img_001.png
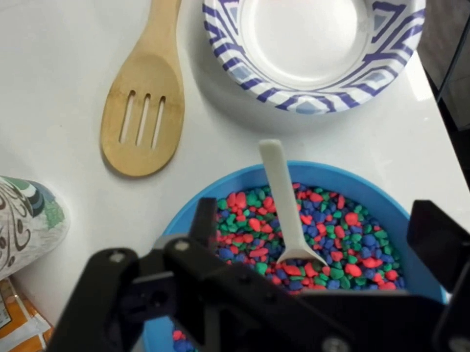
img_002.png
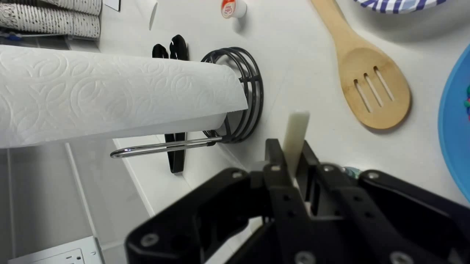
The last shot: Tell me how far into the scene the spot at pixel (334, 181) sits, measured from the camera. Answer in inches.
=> 4.6 in.
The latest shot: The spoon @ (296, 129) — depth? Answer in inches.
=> 5.8 in.
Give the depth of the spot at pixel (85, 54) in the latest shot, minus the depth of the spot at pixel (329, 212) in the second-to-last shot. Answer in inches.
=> 3.0 in.
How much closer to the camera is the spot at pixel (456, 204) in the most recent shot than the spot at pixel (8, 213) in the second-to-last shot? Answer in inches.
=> 4.0 in.
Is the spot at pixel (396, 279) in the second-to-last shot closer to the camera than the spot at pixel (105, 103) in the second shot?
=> Yes.
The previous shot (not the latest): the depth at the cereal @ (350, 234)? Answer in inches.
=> 8.9 in.
